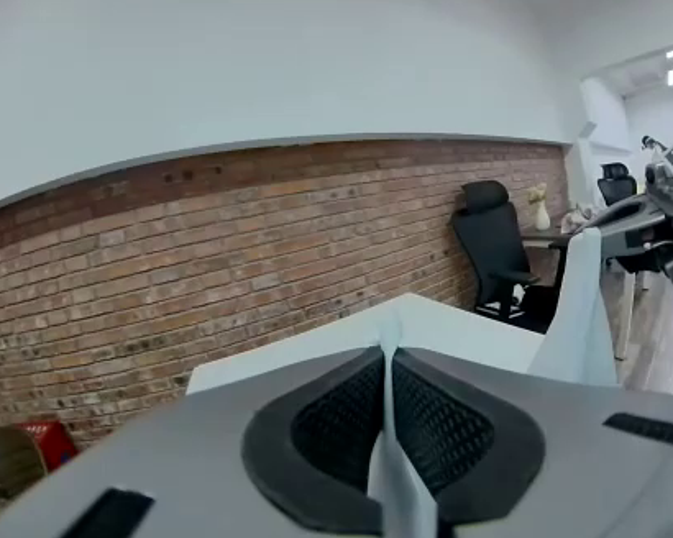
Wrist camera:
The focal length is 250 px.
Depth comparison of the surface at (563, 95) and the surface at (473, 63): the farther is the surface at (563, 95).
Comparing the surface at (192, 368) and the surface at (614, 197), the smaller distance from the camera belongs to the surface at (192, 368).
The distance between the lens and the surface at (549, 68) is 1.37 m.
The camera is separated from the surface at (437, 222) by 1.26 m.
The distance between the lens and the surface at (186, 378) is 0.96 m.
